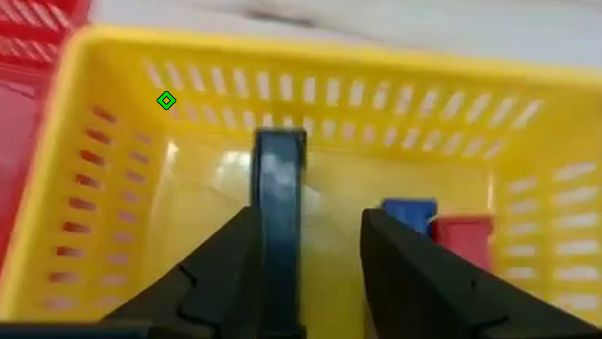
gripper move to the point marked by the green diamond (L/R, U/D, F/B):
left: 4.6 centimeters, up: 1.3 centimeters, forward: 6.2 centimeters
